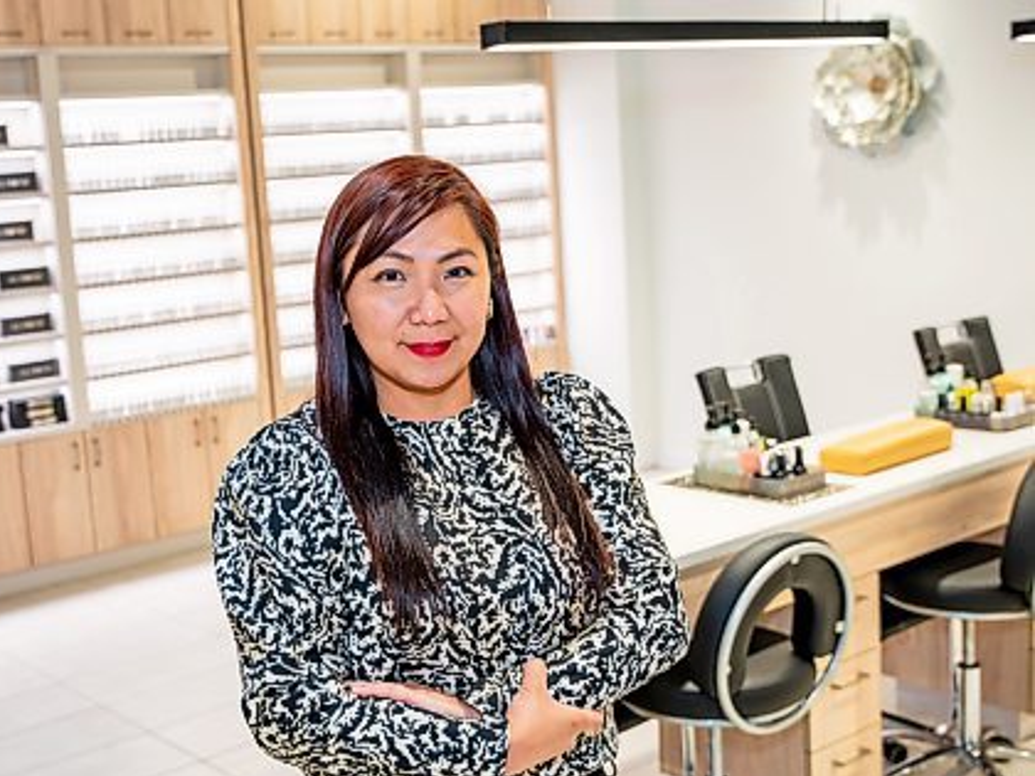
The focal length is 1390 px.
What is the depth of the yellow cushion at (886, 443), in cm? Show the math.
Edges: (823, 467), (952, 427)
Physical size ≈ 37.9 cm
Apparent size = √((952 - 823)² + (467 - 427)²) = 135 px
Distance = focal length × physical size / apparent size = 1390 × 37.9 / 135 = 390.2 cm
